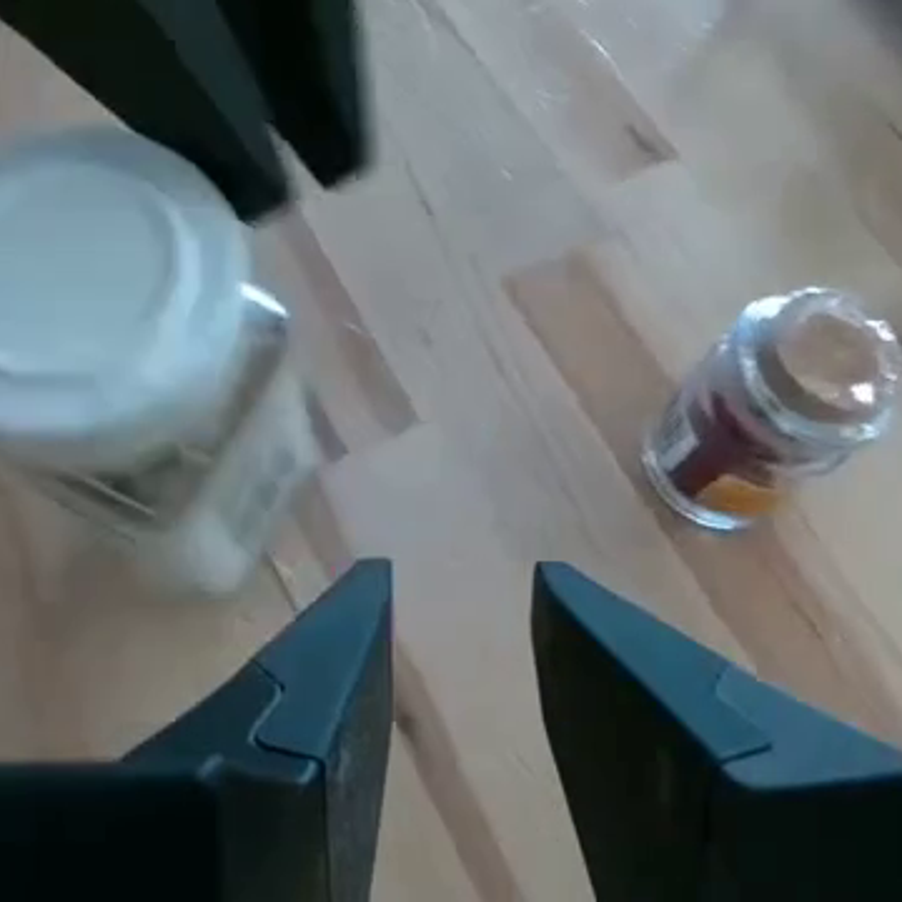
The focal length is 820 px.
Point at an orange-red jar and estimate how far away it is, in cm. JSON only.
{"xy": [777, 409], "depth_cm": 17.6}
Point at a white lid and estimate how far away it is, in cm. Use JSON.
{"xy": [63, 276], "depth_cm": 9.8}
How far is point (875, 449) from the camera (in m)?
0.236
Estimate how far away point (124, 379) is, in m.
0.095
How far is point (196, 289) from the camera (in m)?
0.099
